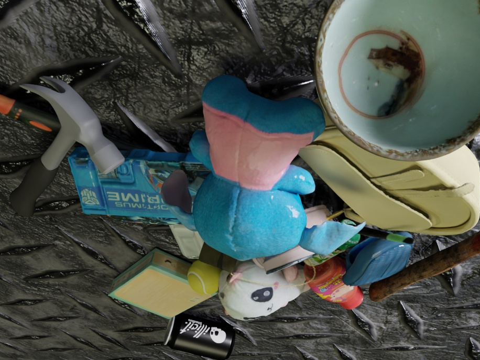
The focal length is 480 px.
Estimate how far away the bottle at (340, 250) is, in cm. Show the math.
Endpoints: (353, 221), (311, 266)
Actual size ~ 9.4 cm
Size in the image = sqrt((353 - 311)**2 + (266 - 221)**2) = 62 px
Distance from the camera = focal length * actual size / size in the image = 480 * 9.4 / 62 = 72.8 cm
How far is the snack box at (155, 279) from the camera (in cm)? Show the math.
Endpoints: (109, 295), (214, 294)
Actual size ~ 20.4 cm
Size in the image = sqrt((214 - 109)**2 + (295 - 294)**2) = 105 px
Distance from the camera = focal length * actual size / size in the image = 480 * 20.4 / 105 = 93.3 cm
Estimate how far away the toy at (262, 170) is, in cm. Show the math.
Endpoints: (183, 224), (364, 224)
Actual size ~ 18.7 cm
Size in the image = 364 - 183 = 181 px
Distance from the camera = focal length * actual size / size in the image = 480 * 18.7 / 181 = 49.6 cm
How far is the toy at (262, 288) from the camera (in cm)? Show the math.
Endpoints: (220, 301), (303, 271)
Actual size ~ 15.3 cm
Size in the image = sqrt((303 - 220)**2 + (301 - 271)**2) = 88 px
Distance from the camera = focal length * actual size / size in the image = 480 * 15.3 / 88 = 83.5 cm
